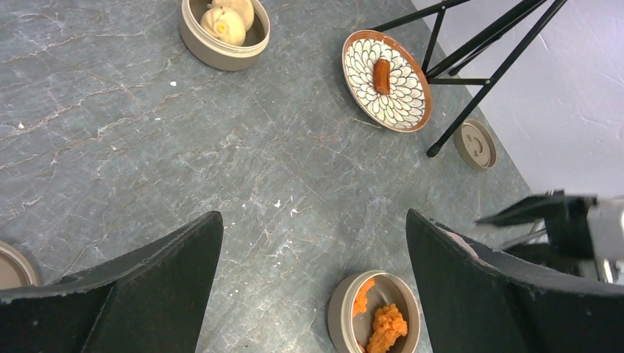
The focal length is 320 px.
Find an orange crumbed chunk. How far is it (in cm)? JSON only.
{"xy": [388, 323], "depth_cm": 40.7}
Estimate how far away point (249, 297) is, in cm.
36.5
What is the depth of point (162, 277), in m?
0.090
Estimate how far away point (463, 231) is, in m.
0.591
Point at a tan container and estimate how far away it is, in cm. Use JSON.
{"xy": [228, 58], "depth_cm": 41.4}
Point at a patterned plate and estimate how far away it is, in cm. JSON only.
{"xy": [399, 109], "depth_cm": 59.5}
